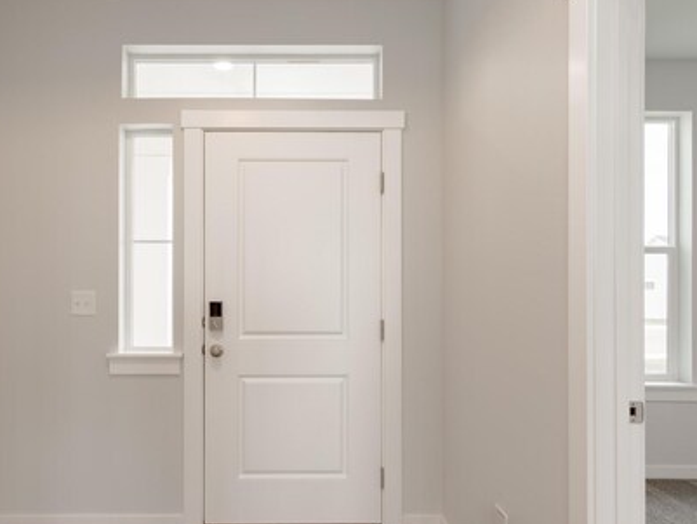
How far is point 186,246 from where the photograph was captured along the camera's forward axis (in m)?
3.30

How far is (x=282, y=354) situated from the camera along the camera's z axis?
3381mm

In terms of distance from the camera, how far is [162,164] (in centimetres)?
340

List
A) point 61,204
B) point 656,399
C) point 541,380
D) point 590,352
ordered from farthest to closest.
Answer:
point 656,399 > point 61,204 > point 541,380 > point 590,352

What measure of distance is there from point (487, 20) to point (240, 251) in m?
1.56

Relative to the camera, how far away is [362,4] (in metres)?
3.45

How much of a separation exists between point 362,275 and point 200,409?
1.07 m

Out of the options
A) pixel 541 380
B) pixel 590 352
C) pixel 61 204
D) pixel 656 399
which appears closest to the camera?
pixel 590 352

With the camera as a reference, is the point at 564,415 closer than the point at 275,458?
Yes

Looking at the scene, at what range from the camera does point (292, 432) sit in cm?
337

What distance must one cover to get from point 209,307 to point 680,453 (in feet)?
10.7

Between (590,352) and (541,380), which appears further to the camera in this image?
(541,380)

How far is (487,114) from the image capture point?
8.99 feet

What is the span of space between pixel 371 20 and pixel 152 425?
92.9 inches

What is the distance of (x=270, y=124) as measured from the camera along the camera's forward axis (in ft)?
11.0

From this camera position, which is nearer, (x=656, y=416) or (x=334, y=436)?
(x=334, y=436)

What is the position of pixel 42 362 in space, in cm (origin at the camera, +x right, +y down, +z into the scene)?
(-155, 51, 321)

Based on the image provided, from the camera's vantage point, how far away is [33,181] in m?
3.24

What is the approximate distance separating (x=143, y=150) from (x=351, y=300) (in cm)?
134

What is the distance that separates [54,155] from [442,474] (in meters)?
2.55

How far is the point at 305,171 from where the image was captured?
341 centimetres

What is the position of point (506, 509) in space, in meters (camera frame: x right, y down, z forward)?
(0.57, 0.91, 2.46)

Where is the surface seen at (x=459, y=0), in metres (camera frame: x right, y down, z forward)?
(0.51, -1.20, 3.15)
